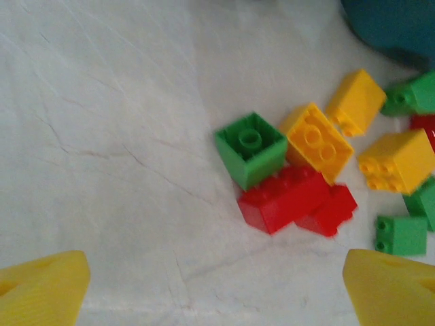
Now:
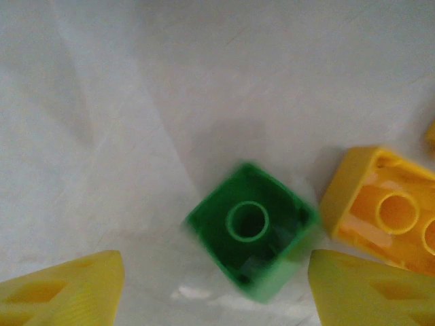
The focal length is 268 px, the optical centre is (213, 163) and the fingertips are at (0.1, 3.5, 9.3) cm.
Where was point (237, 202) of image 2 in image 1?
[245, 129]
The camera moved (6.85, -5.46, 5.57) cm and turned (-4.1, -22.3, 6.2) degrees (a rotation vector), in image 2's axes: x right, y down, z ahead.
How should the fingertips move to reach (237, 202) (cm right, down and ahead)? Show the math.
In image 1: (245, 129)
Lens distortion: small
Without the rotation = (245, 129) rotated by (4.1, 22.3, -6.2) degrees = (357, 93)
Disparity in x = 357 - 237 = 120 px
Pixels from centre = 357 - 213 = 144 px
Depth = (focal length × move right - pixels from centre × move ahead) / disparity = (268 × 6.85 - 144 × 5.57) / 120 = (1835.8 - 802.08) / 120 = 1033.72 / 120 = 8.6 cm
Right of the camera = (x - centre x) × depth / focal length = (237 - 213) × 8.6 / 268 = 0.8 cm
Down from the camera = (y - centre y) × depth / focal length = (202 - 163) × 8.6 / 268 = 1.3 cm
From the fingertips = (right, down, depth) - fingertips = (0.8, 1.3, 8.6) - (0.1, 3.5, 9.3) = (0.7, -2.2, -0.7) cm
Between the fingers? no
